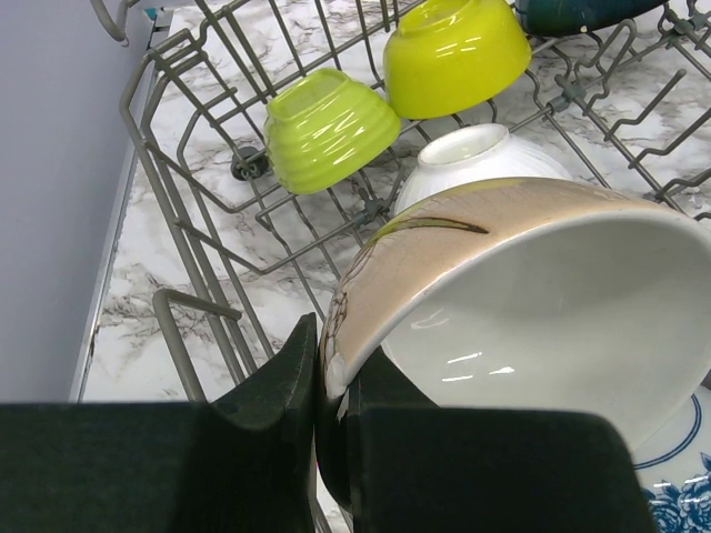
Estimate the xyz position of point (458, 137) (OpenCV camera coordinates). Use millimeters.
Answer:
(61, -83, 268)

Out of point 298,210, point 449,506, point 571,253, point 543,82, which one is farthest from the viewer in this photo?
point 543,82

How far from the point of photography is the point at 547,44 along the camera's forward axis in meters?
0.330

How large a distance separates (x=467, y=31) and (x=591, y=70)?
0.180 metres

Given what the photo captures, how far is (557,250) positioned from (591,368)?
0.047 meters

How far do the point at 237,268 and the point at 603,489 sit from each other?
0.392 metres

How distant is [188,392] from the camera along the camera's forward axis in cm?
16.5

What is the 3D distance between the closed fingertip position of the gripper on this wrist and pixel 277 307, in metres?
0.244

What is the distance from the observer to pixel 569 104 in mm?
353

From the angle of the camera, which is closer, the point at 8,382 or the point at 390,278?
the point at 390,278

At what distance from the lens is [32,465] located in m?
0.031

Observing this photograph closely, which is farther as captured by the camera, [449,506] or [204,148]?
[204,148]

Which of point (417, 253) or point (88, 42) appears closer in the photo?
point (417, 253)

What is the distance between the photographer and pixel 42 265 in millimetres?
401

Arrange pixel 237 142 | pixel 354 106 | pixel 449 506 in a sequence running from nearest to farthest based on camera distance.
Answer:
1. pixel 449 506
2. pixel 354 106
3. pixel 237 142

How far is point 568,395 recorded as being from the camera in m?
0.159

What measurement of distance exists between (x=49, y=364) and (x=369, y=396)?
1.463ft

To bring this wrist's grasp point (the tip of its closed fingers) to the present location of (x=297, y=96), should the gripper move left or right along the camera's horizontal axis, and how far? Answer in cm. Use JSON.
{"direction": "left", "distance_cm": 3.9}

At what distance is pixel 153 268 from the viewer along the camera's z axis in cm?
41.5

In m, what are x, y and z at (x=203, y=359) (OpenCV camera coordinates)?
(-0.137, 0.077, 0.383)

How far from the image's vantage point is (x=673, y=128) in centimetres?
36.9

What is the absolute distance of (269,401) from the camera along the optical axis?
0.259 ft

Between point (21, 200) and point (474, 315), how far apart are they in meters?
0.410

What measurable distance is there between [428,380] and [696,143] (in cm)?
35.6

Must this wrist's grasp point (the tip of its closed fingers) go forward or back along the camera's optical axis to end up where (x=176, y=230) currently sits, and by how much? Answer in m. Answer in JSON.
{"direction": "forward", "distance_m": 0.092}

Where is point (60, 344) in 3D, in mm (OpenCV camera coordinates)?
(-292, 71, 421)

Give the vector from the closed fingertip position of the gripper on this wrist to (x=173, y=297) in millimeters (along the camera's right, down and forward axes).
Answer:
(-71, -8, 34)
